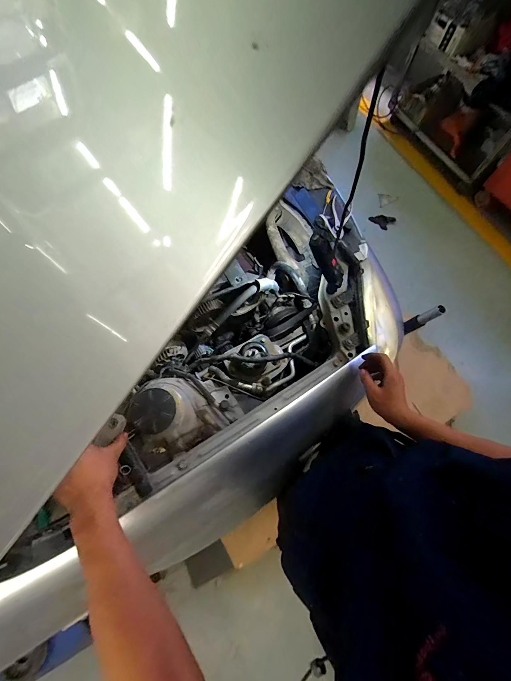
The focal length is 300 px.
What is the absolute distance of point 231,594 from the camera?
1.194 meters

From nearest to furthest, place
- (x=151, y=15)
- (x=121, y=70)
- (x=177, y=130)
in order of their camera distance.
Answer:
(x=151, y=15) < (x=121, y=70) < (x=177, y=130)

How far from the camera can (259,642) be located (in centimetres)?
111.4

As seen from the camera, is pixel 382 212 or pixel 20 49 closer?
pixel 20 49

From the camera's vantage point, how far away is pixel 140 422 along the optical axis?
1.873ft

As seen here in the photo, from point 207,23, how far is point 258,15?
183mm

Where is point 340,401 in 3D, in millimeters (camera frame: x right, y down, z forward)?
(197, 142, 690)

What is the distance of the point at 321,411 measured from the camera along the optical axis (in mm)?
685

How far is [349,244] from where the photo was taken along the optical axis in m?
0.849

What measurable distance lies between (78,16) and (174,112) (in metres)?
0.274

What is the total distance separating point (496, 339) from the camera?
1.540 metres

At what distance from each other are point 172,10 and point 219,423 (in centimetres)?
83.9

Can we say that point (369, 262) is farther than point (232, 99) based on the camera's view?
Yes

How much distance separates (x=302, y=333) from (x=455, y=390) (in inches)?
42.32

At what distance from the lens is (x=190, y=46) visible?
656 millimetres

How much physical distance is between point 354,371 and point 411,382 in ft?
3.586

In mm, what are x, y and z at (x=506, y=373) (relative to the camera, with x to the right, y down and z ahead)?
(1305, 171, 1542)

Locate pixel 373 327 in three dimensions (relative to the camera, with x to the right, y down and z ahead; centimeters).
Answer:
(29.8, -3.4, 75.0)

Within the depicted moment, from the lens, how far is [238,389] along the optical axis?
834 mm

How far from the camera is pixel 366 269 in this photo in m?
0.836

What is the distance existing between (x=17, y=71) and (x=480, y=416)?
220.6 centimetres

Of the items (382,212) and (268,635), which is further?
(382,212)

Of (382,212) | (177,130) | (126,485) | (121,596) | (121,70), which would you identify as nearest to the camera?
(121,596)
